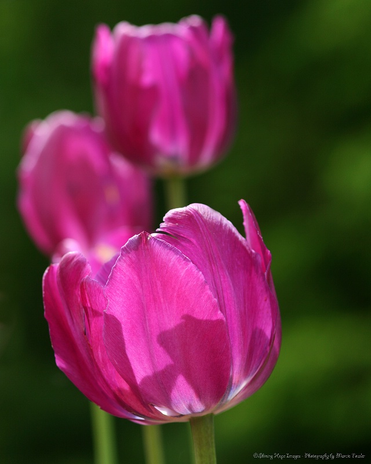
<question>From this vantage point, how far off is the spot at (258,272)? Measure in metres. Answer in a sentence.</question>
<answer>The spot at (258,272) is at a depth of 0.275m.</answer>
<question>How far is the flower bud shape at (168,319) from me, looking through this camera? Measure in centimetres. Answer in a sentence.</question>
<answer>The estimated depth of the flower bud shape at (168,319) from the camera is 27.1cm.</answer>
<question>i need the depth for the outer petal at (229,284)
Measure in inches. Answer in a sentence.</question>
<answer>The outer petal at (229,284) sits 11.0in from the camera.</answer>
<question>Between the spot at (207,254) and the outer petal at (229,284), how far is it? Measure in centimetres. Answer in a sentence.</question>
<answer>The direct distance between the outer petal at (229,284) and the spot at (207,254) works out to 1.0cm.</answer>
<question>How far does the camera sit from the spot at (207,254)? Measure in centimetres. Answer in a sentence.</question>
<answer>The spot at (207,254) is at a depth of 27.7cm.</answer>
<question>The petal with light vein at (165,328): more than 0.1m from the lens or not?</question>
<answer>Yes</answer>
